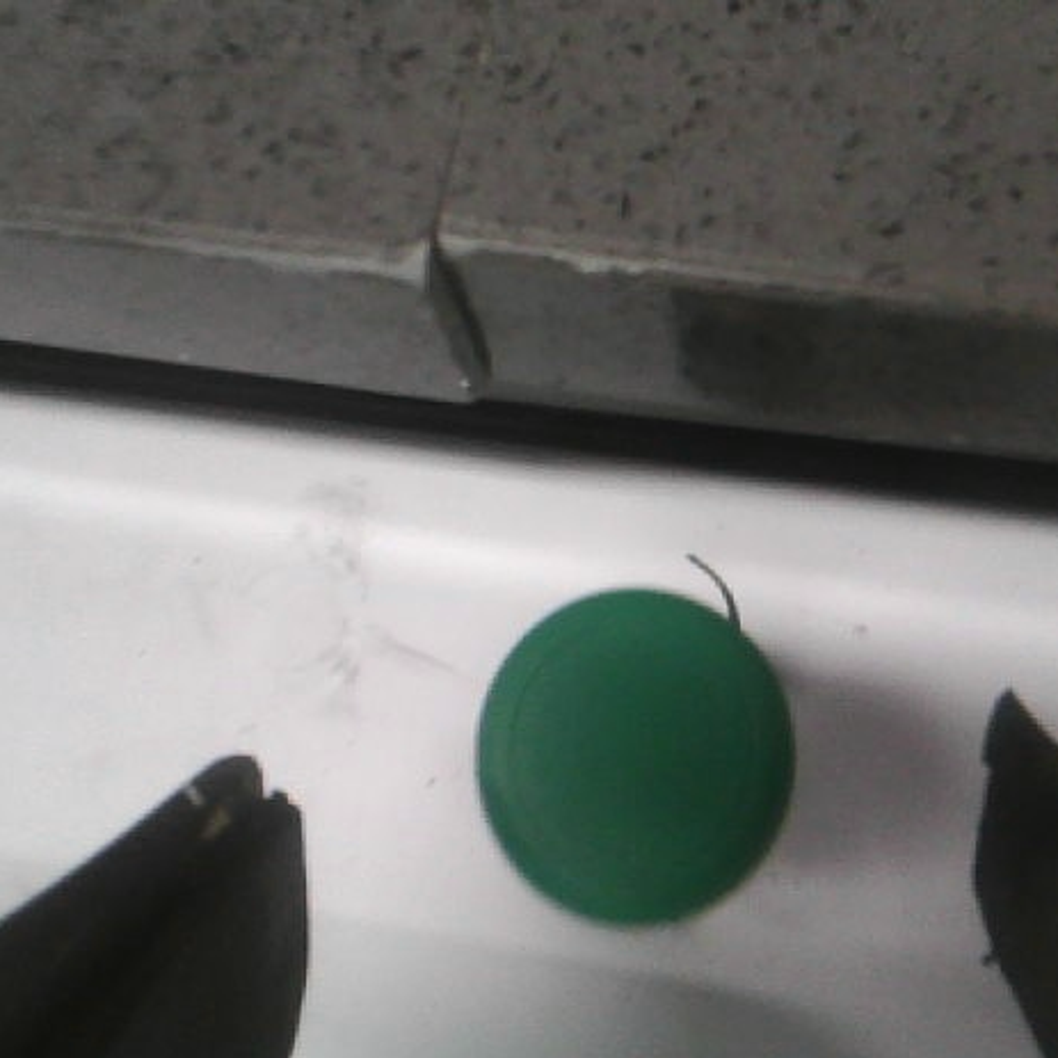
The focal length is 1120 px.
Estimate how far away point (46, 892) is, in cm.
8.7
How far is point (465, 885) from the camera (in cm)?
19.8
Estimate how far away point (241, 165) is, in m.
0.14
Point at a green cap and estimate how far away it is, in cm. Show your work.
Location: (636, 755)
Edges: (562, 608), (711, 906)
Apparent size = √((711 − 562)² + (906 − 608)²) = 333 px
True size ≈ 3.9 cm
Depth = focal length × true size ÷ apparent size = 1120 × 3.9 ÷ 333 = 13.1 cm
